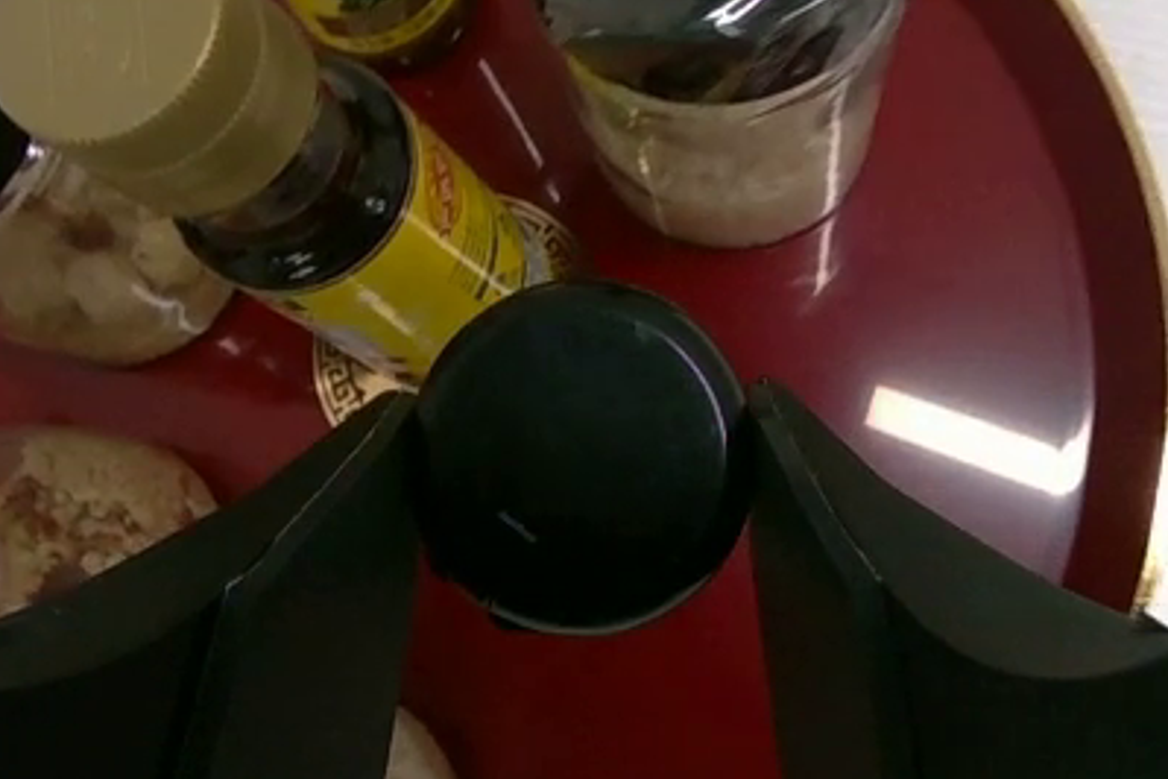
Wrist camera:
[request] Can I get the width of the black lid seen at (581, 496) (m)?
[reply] Around 0.035 metres.
